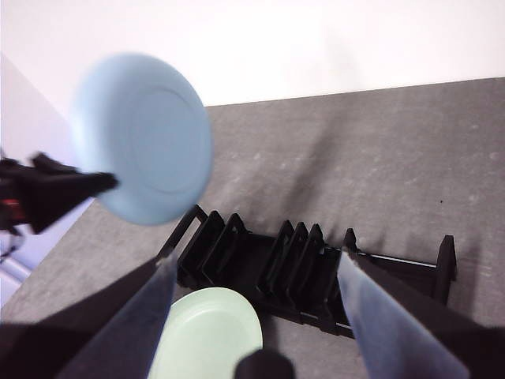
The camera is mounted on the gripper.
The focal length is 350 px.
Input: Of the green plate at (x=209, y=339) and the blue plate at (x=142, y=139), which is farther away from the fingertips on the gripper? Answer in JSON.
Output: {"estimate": "green plate"}
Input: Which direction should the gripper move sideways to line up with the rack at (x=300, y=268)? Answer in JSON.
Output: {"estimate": "right"}
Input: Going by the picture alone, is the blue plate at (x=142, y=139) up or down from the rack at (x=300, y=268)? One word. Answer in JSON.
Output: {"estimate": "up"}
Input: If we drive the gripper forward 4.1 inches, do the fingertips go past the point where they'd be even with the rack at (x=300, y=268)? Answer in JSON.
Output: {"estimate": false}
